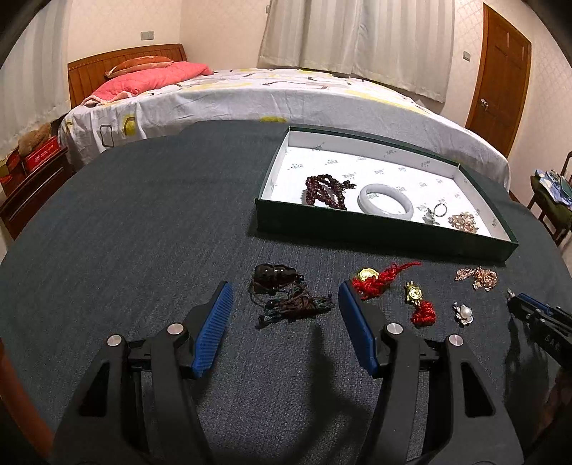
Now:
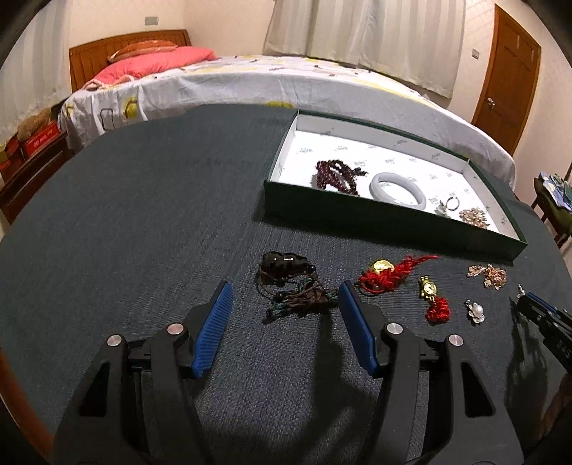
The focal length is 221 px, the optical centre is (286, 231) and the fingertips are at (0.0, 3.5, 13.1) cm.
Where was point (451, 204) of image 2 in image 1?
[439, 210]
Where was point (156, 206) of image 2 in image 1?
[154, 217]
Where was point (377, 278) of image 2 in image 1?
[362, 285]
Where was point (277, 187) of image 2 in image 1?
[268, 205]
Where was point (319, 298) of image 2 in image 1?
[306, 305]
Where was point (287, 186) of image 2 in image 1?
[278, 204]
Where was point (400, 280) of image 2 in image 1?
[384, 286]
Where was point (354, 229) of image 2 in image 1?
[342, 240]
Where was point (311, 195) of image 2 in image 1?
[300, 211]
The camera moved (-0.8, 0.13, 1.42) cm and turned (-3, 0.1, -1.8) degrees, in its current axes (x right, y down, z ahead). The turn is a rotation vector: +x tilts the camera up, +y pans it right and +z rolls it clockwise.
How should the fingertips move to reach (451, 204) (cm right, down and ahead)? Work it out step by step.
Same point in image 1: (439, 210)
Lens distortion: too large to triangulate
Estimated depth ≈ 22.9 cm
Right of the camera ≈ 21.8 cm
Down from the camera ≈ -3.6 cm
Offset = (right, down, depth) - fingertips = (21.8, -3.6, 22.9) - (0.0, 3.5, 13.1) = (21.8, -7.1, 9.8) cm
Would the fingertips close on that exact spot? no
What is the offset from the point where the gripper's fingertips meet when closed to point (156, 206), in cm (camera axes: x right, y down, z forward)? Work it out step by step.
Same point in image 1: (154, 217)
Lens distortion: too large to triangulate
Estimated depth ≈ 18.2 cm
Right of the camera ≈ -12.2 cm
Down from the camera ≈ -2.3 cm
Offset = (right, down, depth) - fingertips = (-12.2, -2.3, 18.2) - (0.0, 3.5, 13.1) = (-12.2, -5.8, 5.1) cm
Would the fingertips close on that exact spot? no
